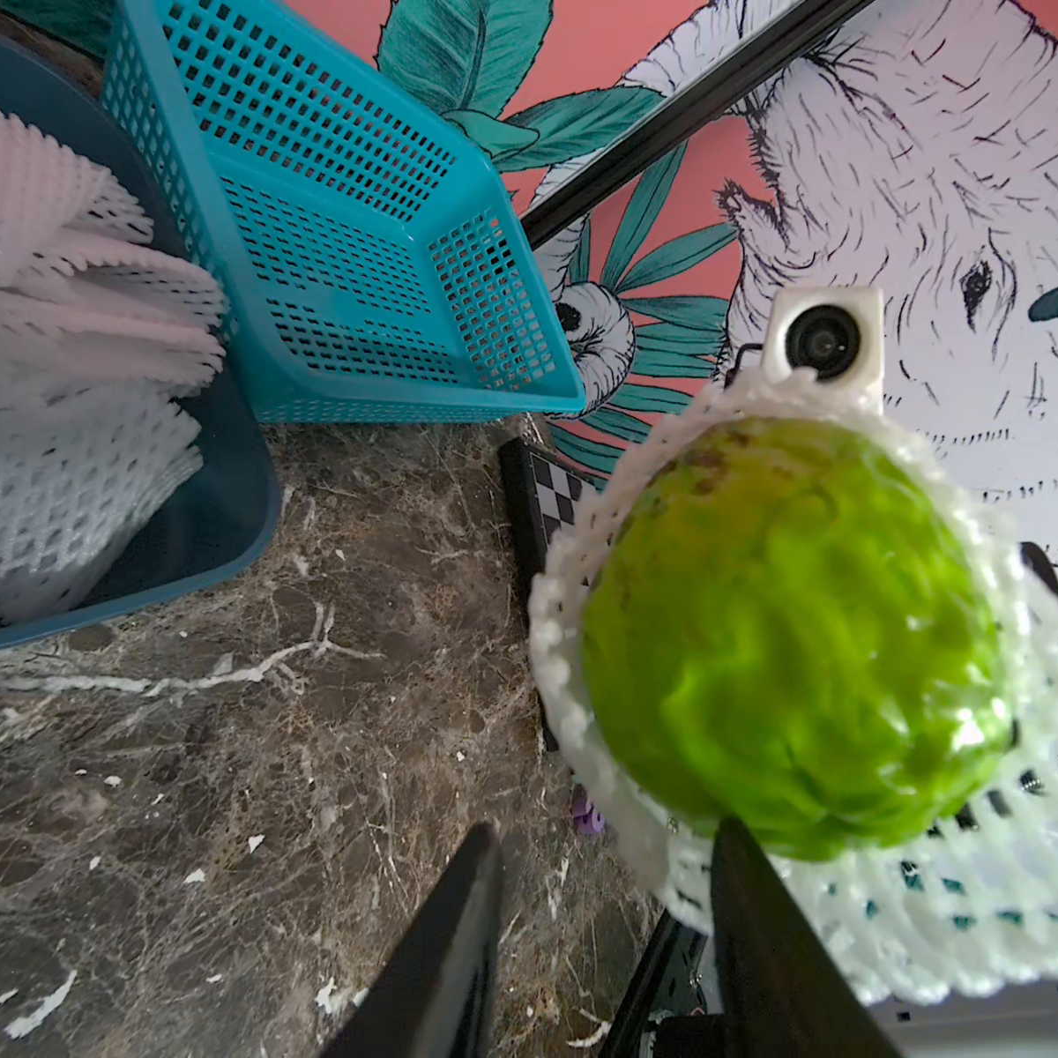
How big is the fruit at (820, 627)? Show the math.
Actual size ≈ 5.9 cm
Opposite edges: (649, 792), (939, 514)
Size in the image = √((939 − 649)² + (792 − 514)²) = 402 px
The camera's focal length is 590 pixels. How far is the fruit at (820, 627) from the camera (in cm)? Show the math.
Distance from the camera = focal length × actual size / size in the image = 590 × 5.9 / 402 = 8.7 cm
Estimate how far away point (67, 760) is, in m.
0.243
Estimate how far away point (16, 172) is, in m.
0.209
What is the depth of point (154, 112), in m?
0.289
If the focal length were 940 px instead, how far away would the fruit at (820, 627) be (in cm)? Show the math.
Distance from the camera = focal length × actual size / size in the image = 940 × 5.9 / 402 = 13.8 cm
